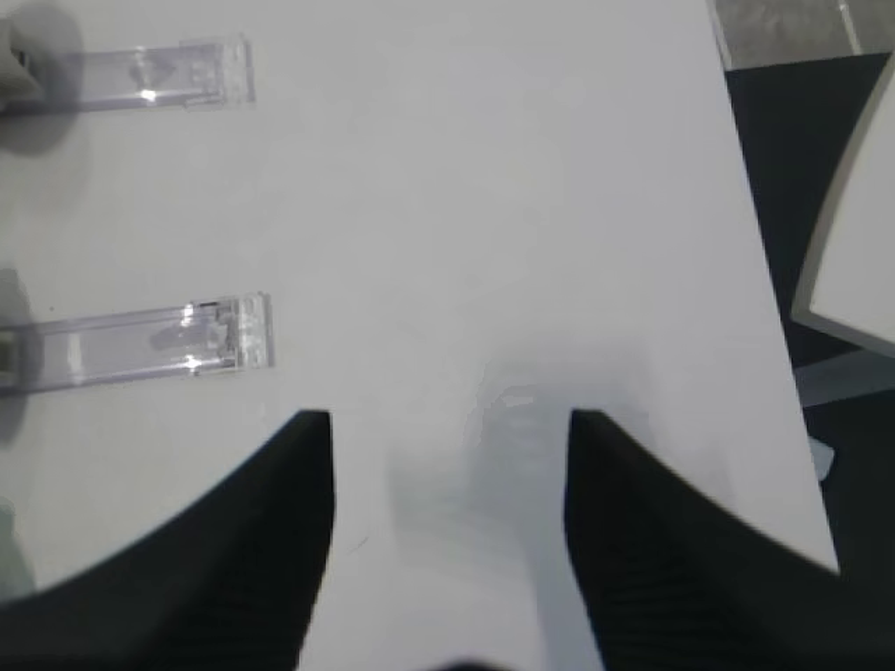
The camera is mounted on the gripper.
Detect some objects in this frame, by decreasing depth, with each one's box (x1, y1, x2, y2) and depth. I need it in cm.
clear plastic strip: [3, 35, 255, 116], 37.4 cm
clear plastic strip: [0, 294, 273, 396], 34.6 cm

